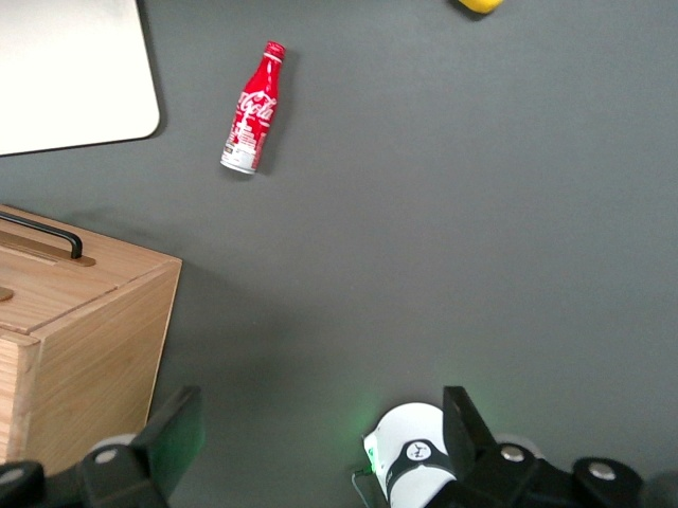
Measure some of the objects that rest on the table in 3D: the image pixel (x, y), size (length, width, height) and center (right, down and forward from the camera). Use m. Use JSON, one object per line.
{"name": "red coca-cola bottle", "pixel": [257, 102], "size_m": [0.184, 0.051, 0.052], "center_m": [-0.116, -0.213, 0.601]}

